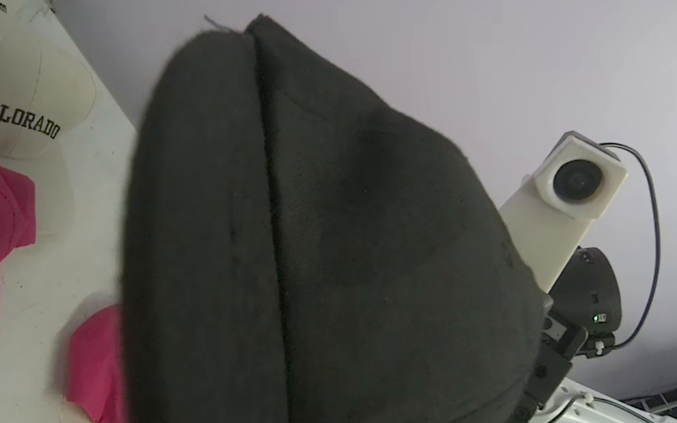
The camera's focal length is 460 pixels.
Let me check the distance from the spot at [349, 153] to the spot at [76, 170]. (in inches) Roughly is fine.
About 20 inches.
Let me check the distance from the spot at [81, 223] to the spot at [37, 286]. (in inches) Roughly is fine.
About 4 inches.
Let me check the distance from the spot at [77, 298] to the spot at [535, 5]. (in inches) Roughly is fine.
About 24 inches.
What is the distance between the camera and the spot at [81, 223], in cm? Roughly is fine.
Its depth is about 48 centimeters.
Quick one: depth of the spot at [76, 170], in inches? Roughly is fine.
Its depth is about 20 inches.
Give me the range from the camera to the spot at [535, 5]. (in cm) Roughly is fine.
Roughly 60 centimeters from the viewpoint.
